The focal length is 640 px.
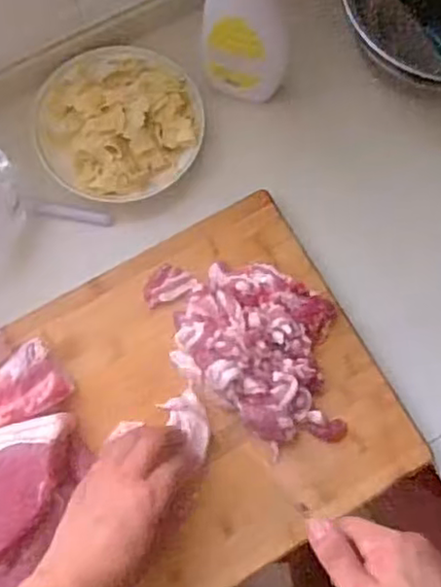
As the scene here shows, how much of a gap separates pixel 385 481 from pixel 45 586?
315mm

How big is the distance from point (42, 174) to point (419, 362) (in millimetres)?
555

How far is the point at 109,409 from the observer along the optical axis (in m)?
0.639

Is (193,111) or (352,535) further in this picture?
(193,111)

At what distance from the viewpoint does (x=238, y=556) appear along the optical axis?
1.969 feet

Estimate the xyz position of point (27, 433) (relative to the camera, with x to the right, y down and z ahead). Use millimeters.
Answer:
(-168, 122, 566)

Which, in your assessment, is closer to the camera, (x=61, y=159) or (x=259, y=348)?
(x=259, y=348)

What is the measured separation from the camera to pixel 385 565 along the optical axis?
463 mm

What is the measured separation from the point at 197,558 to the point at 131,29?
0.544 m

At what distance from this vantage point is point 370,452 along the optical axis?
0.620 m

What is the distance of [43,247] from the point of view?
2.259 feet

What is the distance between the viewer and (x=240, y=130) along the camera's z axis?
0.734m

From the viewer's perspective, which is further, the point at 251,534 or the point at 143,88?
the point at 143,88

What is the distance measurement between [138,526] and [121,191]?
331 millimetres

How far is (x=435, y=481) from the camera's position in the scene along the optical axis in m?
0.643

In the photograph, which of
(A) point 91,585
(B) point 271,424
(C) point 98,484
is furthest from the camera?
(B) point 271,424

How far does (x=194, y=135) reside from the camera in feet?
2.251

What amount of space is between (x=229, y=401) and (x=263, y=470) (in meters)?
0.074

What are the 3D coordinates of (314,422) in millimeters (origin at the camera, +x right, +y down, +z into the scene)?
(90, 122, 617)

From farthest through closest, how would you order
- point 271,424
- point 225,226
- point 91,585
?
point 225,226, point 271,424, point 91,585

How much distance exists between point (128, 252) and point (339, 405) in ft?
0.911

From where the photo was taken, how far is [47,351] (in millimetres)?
623

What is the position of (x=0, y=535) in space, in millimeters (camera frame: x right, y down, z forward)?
(-187, 205, 553)
